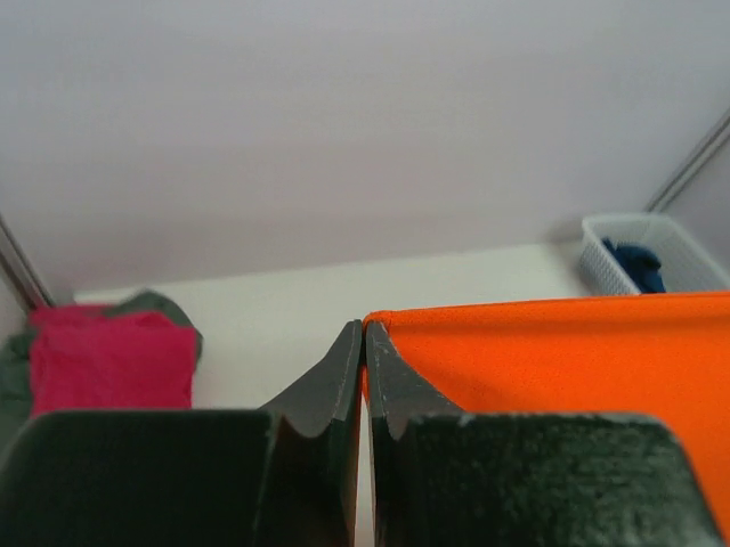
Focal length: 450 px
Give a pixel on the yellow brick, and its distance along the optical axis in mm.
I don't see any yellow brick in this image.
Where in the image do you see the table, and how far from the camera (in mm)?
(x=297, y=313), 747 mm
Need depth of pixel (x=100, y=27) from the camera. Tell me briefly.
Along the camera's viewing axis, pixel (x=100, y=27) is 434 mm out.
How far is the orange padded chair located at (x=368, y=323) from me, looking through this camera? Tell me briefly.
The camera can't see the orange padded chair from here.
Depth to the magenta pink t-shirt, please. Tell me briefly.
Measured from the camera, the magenta pink t-shirt is 555 mm away.
